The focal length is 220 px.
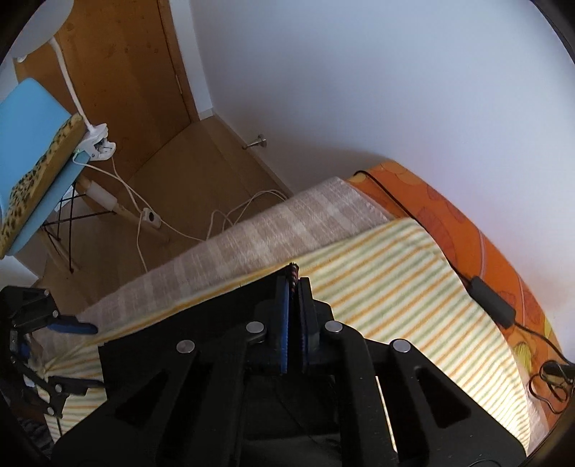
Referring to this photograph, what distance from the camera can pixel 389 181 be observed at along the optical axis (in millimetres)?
215

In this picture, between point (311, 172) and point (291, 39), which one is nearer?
point (291, 39)

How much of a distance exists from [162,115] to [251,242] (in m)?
1.243

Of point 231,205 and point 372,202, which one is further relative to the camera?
point 231,205

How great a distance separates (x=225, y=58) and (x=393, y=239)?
783 mm

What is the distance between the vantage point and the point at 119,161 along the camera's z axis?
0.879m

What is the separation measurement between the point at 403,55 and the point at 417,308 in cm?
23.2

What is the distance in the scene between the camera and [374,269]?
146 mm

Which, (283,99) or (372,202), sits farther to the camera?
(283,99)

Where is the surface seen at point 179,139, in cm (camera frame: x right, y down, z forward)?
(-61.1, -50.7, 108.0)

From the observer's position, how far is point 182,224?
2.287 ft

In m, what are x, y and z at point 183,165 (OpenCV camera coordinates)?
(-0.472, -0.287, 0.904)

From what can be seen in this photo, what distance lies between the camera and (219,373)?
5.4 cm

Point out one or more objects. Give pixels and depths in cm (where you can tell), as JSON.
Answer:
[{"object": "blue chair", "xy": [32, 150]}, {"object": "orange sheet", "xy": [449, 215], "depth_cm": 17.5}, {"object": "towel", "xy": [395, 287], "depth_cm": 13.6}, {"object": "black pants", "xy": [252, 298], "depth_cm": 13.9}, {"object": "black power adapter", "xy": [492, 300]}]

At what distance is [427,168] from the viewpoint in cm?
20.7

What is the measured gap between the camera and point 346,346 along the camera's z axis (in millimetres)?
66

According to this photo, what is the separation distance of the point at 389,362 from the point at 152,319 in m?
0.171

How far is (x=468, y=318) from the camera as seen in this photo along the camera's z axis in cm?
11.0
